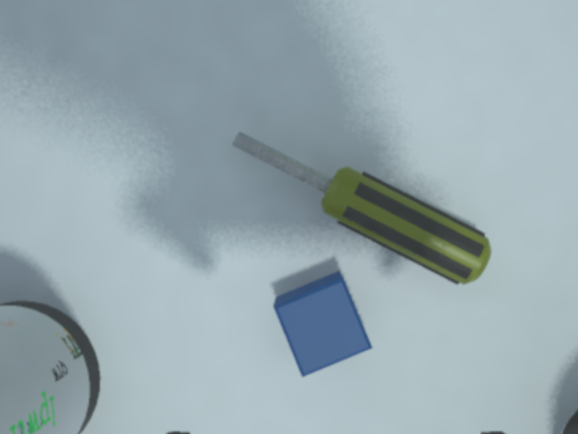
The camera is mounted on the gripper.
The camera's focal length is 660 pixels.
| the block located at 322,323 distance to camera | 26.2 cm. |
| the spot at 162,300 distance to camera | 29.3 cm. |
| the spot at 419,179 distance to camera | 29.0 cm. |
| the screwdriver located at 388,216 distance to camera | 26.8 cm. |
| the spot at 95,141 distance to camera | 29.3 cm. |
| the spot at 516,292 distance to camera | 29.0 cm. |
